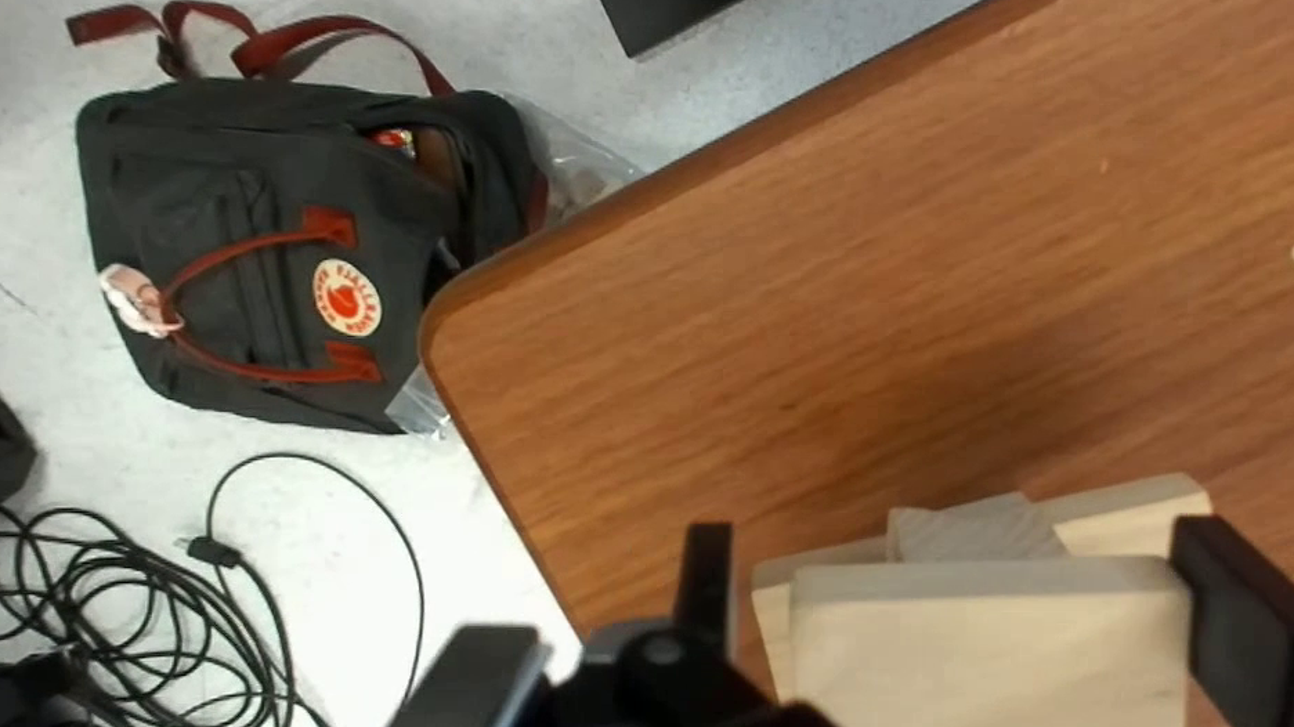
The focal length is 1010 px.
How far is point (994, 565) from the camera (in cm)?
15.9
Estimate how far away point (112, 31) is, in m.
0.863
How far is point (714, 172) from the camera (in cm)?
21.8
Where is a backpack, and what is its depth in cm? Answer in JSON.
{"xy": [279, 252], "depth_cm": 76.4}
